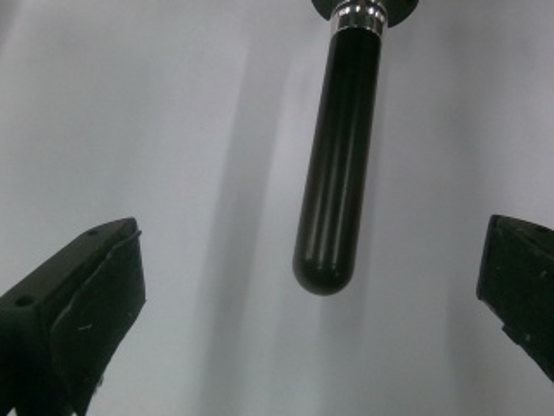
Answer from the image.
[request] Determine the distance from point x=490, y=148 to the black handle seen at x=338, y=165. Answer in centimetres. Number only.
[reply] 10.6
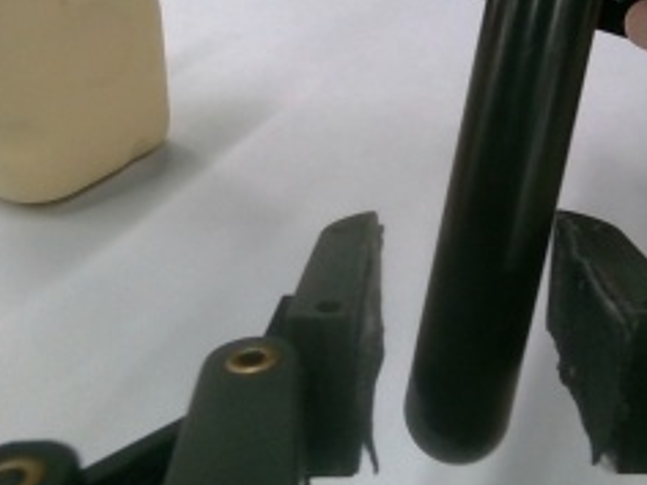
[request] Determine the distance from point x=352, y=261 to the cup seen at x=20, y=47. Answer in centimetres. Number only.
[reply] 16.7
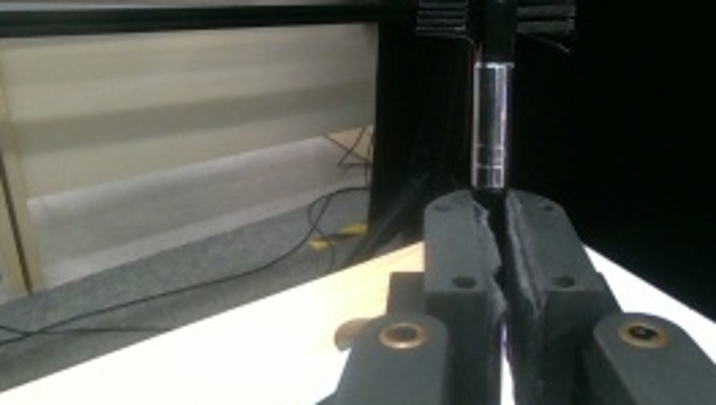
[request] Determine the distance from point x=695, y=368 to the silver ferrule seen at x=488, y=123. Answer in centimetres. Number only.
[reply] 5.4
